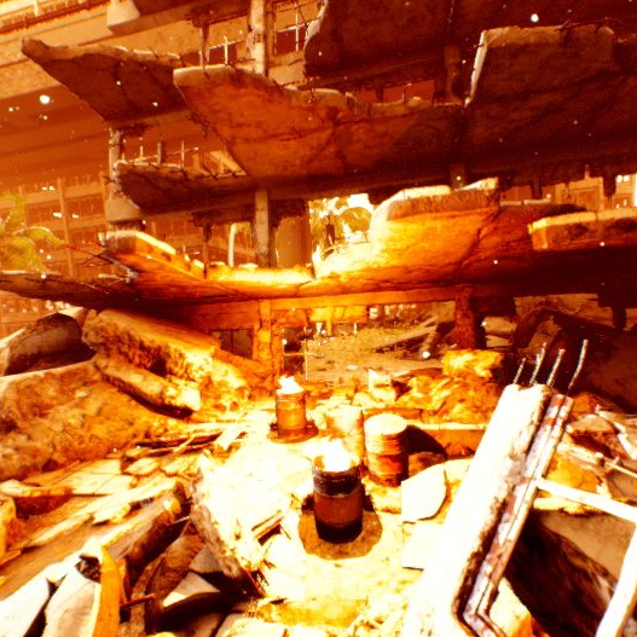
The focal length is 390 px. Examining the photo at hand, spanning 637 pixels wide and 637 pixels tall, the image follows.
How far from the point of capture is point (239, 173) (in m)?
10.5

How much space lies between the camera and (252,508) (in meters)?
3.75

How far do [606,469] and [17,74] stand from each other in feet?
100

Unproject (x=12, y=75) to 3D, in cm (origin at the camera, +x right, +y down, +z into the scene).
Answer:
(-1708, -1344, 2193)

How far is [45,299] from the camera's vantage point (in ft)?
31.0

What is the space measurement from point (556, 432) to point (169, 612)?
3056 mm

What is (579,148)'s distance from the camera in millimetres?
9204

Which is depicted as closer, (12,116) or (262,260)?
(262,260)

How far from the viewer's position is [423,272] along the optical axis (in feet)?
26.2

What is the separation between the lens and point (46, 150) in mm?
29380

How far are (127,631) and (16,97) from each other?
28.9 m

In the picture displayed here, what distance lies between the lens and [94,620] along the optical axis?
206 centimetres

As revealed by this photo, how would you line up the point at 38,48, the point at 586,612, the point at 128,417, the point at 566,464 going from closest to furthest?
the point at 586,612 → the point at 566,464 → the point at 128,417 → the point at 38,48

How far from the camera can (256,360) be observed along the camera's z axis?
10.4 meters

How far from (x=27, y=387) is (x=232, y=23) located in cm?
1976

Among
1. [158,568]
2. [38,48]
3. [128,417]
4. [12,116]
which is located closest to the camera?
[158,568]

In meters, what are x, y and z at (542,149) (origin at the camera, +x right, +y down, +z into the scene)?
(5.12, -3.85, 9.36)

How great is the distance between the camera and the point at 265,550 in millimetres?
3743

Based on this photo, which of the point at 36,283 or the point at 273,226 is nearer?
the point at 36,283

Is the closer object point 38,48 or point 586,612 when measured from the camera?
point 586,612

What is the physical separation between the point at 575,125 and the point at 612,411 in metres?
6.01

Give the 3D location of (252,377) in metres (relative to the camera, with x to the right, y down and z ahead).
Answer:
(-1.72, 1.55, 9.77)

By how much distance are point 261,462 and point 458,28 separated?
34.4 ft
